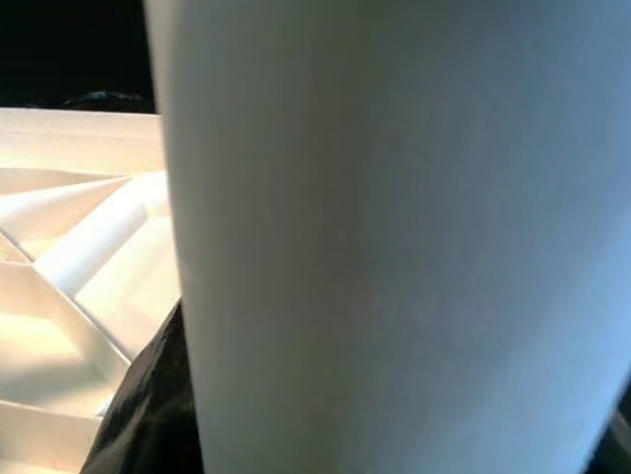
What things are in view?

A blurry pale object, a ribbed white structure, and shiny black material

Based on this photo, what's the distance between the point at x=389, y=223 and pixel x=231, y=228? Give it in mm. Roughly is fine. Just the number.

18

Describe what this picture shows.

A smooth, pale, out-of-focus object fills most of the close-up view, with a brightly lit ribbed structure and dark shiny material beside it on the left.

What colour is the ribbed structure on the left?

The ribbed structure is white, with a warm cream tint from the light.

